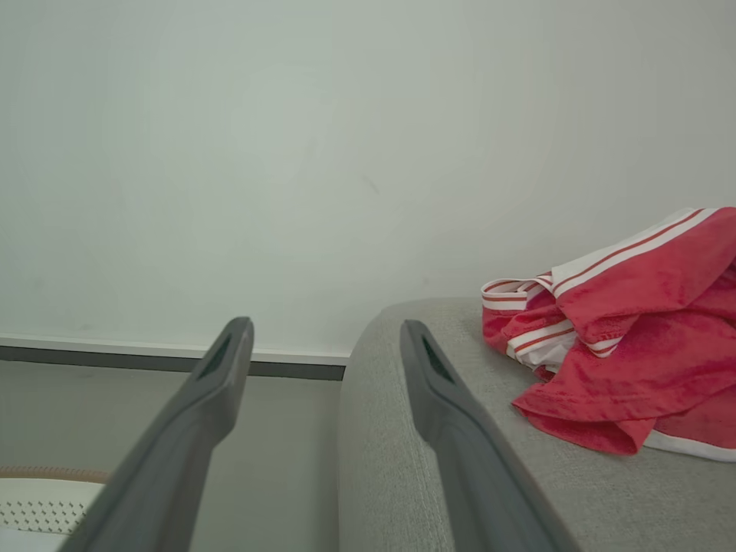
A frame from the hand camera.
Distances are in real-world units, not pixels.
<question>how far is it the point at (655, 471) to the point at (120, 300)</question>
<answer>83.0 cm</answer>
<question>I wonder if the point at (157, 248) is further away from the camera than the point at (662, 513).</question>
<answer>Yep</answer>
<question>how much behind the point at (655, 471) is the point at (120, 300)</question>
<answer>45.4 cm</answer>
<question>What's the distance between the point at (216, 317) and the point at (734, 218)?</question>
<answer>74.3 cm</answer>
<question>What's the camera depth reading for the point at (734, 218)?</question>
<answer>27.3 cm</answer>
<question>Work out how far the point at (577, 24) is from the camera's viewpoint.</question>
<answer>58.6 cm</answer>
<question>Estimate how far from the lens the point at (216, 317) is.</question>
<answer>74.0 cm</answer>
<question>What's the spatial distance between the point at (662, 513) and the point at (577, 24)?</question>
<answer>63.6 cm</answer>
